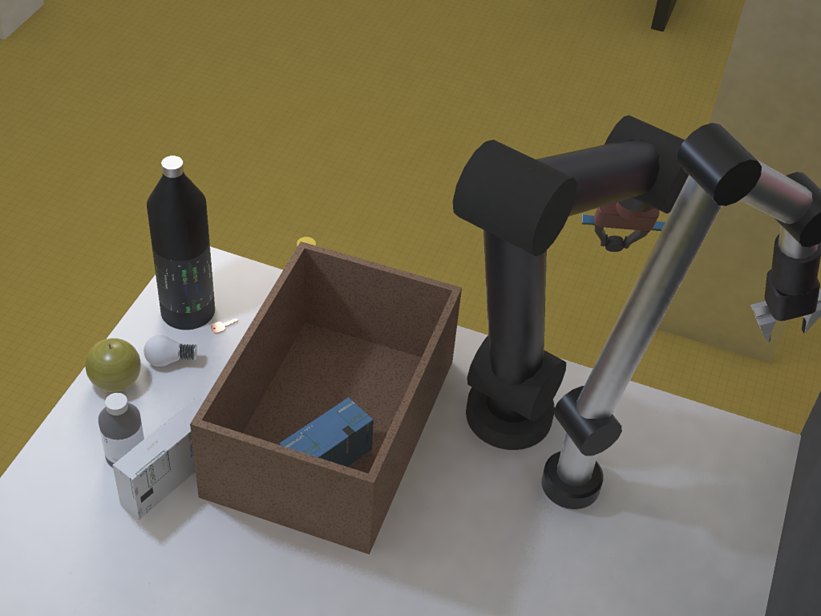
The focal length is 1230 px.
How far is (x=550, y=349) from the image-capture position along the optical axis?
3.175 m

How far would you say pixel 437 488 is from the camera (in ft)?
5.858

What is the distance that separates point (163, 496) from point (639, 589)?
2.226 feet

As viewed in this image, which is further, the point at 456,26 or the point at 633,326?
the point at 456,26

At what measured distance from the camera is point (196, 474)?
1.709m

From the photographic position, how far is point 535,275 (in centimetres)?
153.4

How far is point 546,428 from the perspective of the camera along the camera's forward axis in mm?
1838

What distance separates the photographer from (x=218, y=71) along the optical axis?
12.828ft

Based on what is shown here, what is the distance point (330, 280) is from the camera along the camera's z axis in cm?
190.0

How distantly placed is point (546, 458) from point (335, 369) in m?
0.357

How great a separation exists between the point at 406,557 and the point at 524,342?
34.2 centimetres

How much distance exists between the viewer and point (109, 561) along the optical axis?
1671mm

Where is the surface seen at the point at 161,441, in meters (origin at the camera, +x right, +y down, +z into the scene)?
(-0.344, 0.185, 1.697)

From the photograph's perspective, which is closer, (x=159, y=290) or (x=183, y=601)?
(x=183, y=601)

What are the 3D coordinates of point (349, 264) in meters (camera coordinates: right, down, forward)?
(-0.093, -0.066, 1.861)

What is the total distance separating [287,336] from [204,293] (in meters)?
0.149

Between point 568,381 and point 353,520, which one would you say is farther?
point 568,381
